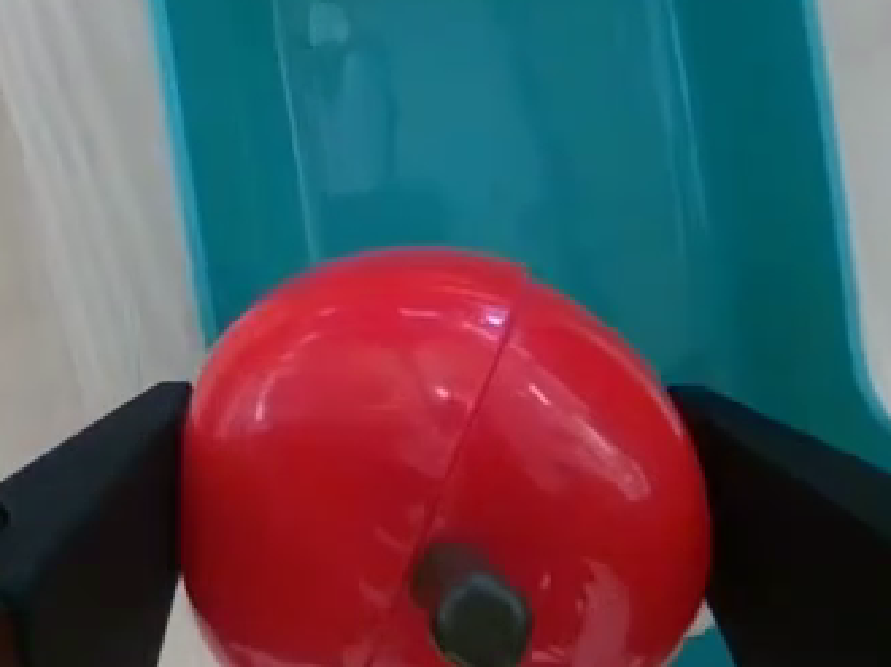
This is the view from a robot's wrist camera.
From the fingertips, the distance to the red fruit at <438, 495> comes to 32 millimetres.
